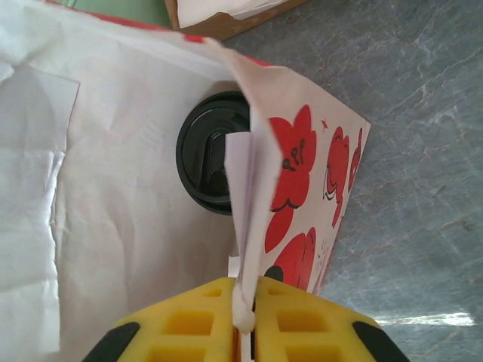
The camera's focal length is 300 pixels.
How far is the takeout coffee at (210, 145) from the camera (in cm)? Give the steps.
Physical span ≈ 5.3 cm
Edges: (198, 203), (222, 92)
Span in pixels = √((222 - 198)² + (203 - 92)²) = 114 px
Distance from the camera = focal length × physical span / span in pixels = 300 × 5.3 / 114 = 13.9 cm
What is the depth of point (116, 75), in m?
0.142
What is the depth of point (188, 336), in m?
0.060
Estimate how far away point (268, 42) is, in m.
0.332
